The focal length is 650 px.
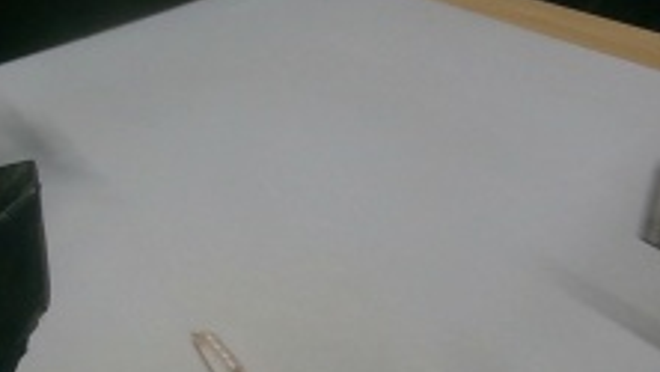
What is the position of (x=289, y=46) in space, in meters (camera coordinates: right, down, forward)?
(-0.032, -0.109, 0.497)

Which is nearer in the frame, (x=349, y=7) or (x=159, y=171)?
(x=159, y=171)

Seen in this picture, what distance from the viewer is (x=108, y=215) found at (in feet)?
1.115

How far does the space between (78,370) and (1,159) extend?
0.187 m

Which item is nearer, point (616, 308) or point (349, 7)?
point (616, 308)

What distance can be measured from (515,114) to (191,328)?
23.6 centimetres

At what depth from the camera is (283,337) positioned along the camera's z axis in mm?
270

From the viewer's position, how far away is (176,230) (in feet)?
1.073

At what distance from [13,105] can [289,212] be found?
0.243m

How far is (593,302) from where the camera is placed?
10.93 inches

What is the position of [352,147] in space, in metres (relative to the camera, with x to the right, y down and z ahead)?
(0.012, -0.023, 0.379)

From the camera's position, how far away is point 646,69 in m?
0.436

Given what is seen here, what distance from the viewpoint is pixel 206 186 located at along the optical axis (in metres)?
0.356

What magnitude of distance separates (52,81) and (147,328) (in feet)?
0.889

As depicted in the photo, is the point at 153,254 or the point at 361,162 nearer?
the point at 153,254

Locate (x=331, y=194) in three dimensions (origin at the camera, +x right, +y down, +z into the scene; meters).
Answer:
(0.000, 0.004, 0.345)

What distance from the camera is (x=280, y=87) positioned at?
44.2 cm

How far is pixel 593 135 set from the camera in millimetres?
376

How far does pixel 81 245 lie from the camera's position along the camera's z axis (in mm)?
322

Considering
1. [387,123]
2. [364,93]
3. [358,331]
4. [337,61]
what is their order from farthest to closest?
[337,61]
[364,93]
[387,123]
[358,331]

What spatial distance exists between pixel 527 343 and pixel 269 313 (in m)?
0.106

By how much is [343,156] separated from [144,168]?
0.116 meters

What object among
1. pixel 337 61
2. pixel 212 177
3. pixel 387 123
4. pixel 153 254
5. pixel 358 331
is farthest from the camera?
pixel 337 61
